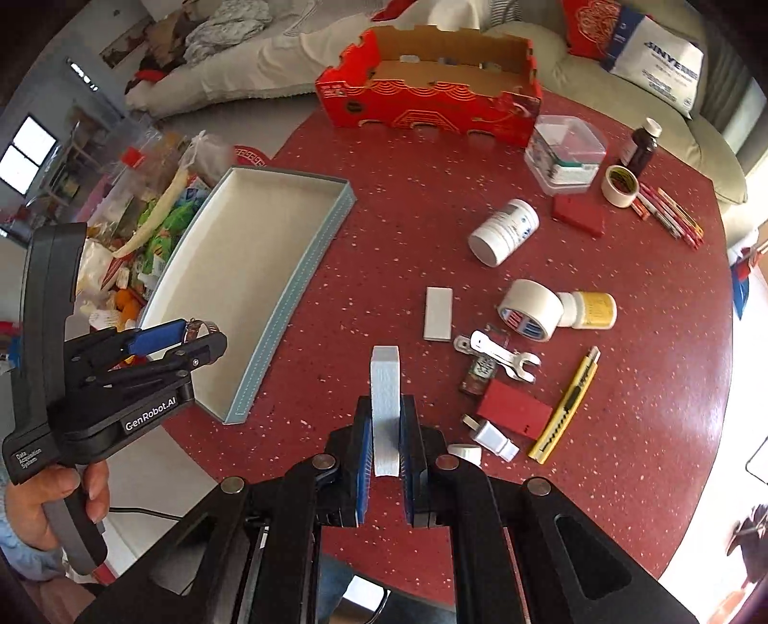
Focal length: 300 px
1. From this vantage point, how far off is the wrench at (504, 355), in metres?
0.236 m
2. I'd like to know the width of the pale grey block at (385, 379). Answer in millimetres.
10 mm
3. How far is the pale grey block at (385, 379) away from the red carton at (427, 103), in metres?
0.362 m
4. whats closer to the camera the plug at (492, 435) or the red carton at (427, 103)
the plug
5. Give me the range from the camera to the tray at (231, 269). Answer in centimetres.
33.0 cm
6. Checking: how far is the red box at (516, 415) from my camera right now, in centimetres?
23.2 cm
